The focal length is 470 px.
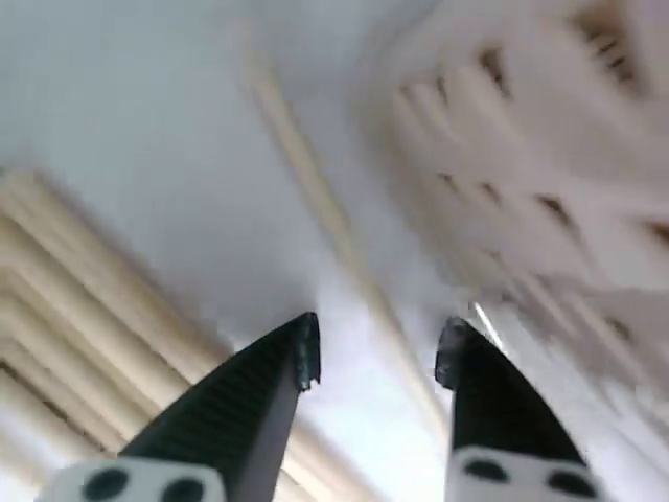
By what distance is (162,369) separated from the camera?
123 millimetres

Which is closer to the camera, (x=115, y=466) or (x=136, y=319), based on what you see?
(x=115, y=466)

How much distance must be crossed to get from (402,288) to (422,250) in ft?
0.038

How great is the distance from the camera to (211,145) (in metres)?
0.110

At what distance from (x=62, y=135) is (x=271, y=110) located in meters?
0.047

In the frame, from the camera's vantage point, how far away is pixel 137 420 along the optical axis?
12.7cm

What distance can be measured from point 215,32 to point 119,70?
0.075ft

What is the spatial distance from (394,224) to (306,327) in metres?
0.035

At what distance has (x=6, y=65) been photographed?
0.102m

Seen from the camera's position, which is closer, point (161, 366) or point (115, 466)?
point (115, 466)

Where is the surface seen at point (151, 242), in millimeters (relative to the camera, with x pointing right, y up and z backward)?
(-47, 2, -115)

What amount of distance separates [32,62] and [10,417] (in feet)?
0.288

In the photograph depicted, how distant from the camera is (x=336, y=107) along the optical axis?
0.368ft

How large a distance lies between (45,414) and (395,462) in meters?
0.097

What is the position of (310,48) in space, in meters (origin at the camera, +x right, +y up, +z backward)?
(-0.008, 0.046, -0.108)

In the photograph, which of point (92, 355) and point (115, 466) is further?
point (92, 355)

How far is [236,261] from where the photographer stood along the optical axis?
11.9cm

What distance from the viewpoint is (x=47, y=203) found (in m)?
0.110

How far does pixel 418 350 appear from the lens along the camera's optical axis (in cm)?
13.2

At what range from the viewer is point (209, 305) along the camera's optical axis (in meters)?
0.121

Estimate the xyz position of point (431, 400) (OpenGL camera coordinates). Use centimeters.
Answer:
(2.5, -4.2, -13.3)
